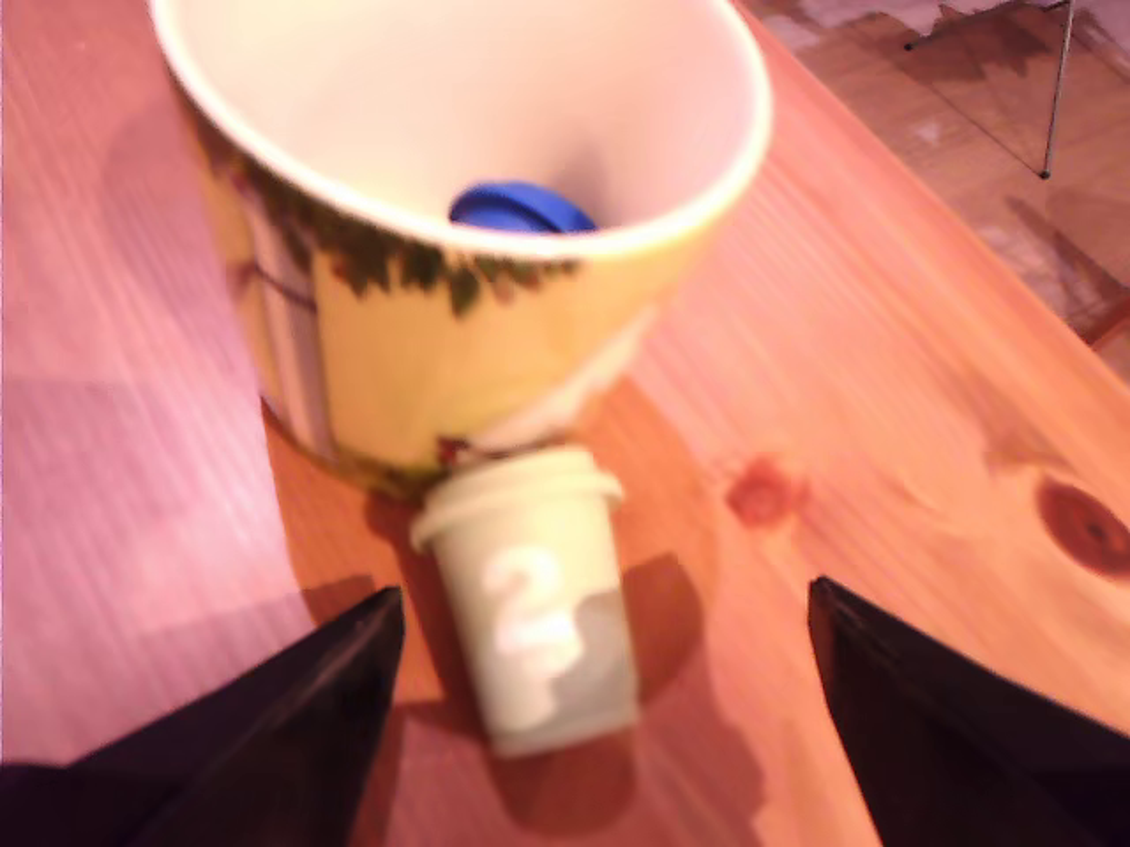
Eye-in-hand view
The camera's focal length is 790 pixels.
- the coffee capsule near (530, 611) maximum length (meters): 0.04
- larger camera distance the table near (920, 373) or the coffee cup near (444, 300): table
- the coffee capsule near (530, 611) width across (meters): 0.03
